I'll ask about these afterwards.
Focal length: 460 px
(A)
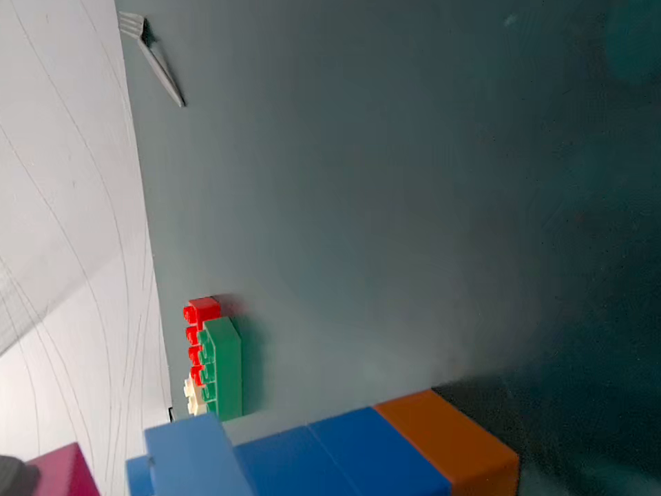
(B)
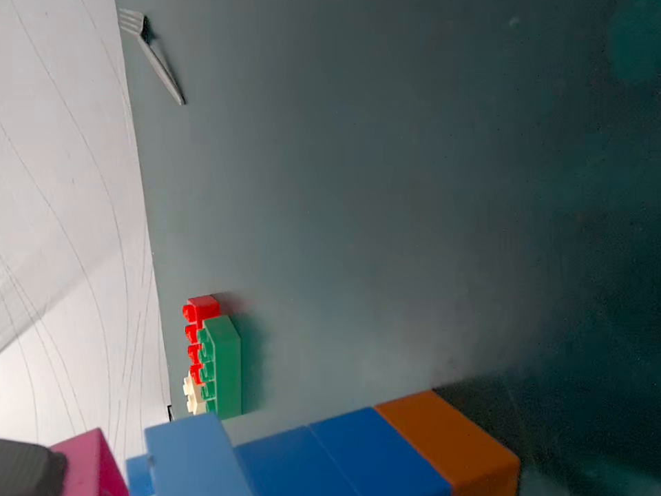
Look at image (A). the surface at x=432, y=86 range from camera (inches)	4.8
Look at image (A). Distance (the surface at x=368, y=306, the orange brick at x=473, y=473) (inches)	2.4
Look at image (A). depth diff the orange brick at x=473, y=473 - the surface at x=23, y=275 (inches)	-26.5
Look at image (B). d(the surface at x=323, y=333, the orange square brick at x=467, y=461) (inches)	3.3
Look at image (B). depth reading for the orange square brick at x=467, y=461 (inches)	4.2
